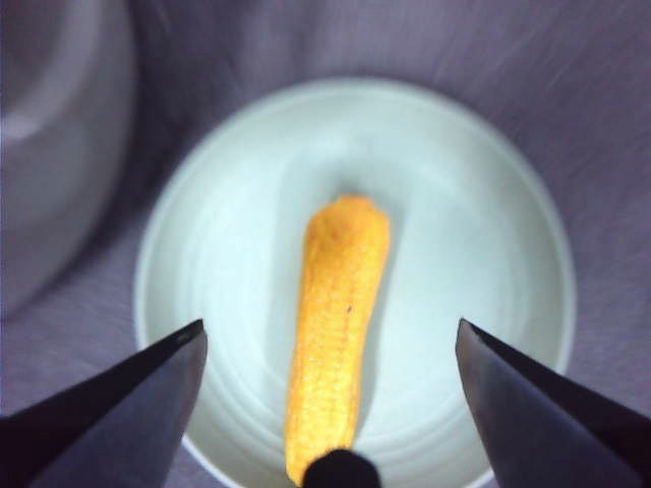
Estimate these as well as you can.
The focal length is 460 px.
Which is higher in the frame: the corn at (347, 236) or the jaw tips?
The corn at (347, 236).

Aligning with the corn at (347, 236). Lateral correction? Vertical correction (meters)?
Right by 0.006 metres, up by 0.004 metres.

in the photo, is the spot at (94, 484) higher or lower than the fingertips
Lower.

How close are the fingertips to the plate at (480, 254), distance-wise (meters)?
0.125 metres.

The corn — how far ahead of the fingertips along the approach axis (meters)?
0.069 metres.

